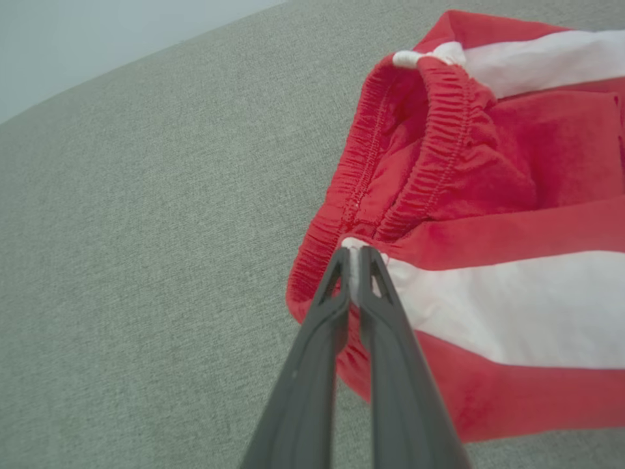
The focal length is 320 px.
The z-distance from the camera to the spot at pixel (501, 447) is one hundred seventeen millimetres.
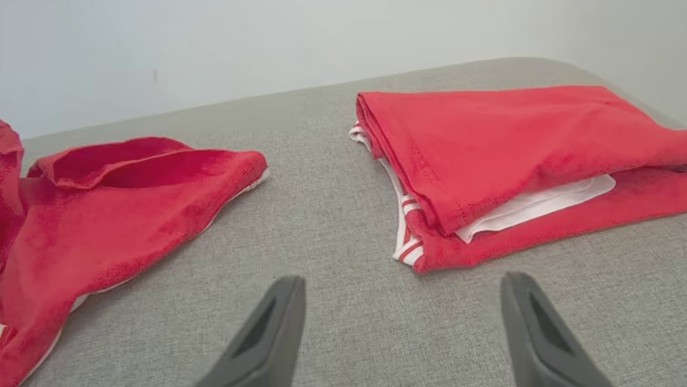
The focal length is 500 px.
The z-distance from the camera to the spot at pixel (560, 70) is five hundred thirty millimetres.
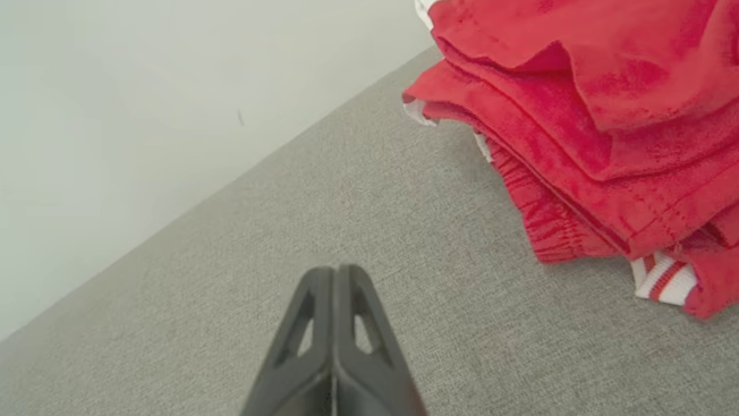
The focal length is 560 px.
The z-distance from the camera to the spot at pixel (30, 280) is six hundred ninety-six millimetres.
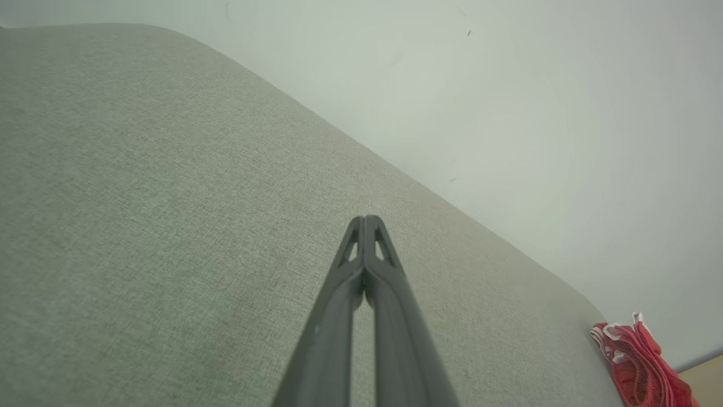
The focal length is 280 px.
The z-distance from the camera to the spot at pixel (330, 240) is two hundred forty-four millimetres.
